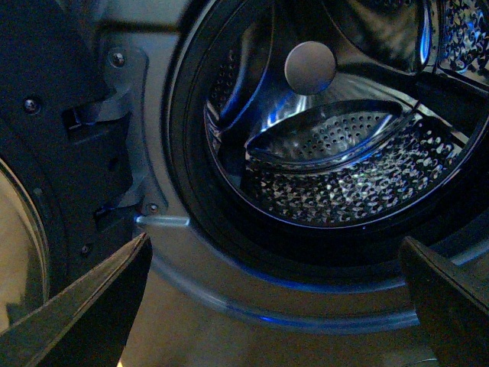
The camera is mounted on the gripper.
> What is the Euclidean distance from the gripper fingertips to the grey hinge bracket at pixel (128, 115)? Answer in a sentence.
Right now, the grey hinge bracket at pixel (128, 115) is 7.9 in from the gripper tips.
